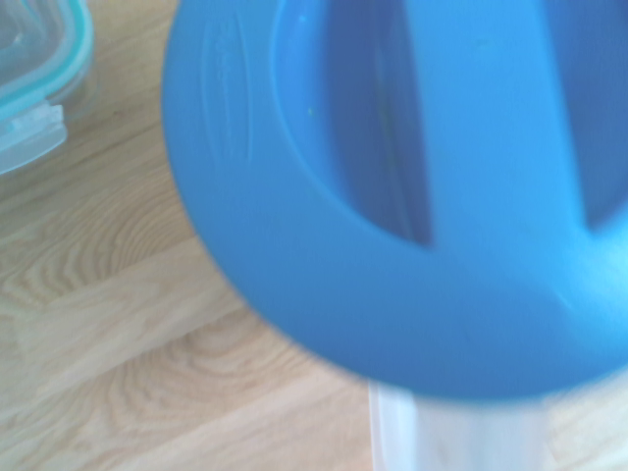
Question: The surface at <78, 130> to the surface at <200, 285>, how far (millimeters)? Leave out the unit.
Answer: 125

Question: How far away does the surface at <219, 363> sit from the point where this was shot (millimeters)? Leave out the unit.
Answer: 343

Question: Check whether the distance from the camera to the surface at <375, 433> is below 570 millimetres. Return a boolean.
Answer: True

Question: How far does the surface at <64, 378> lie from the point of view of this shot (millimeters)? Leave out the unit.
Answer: 341

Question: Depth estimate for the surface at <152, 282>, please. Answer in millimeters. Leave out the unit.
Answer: 353

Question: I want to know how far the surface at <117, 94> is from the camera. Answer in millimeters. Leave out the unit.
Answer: 377

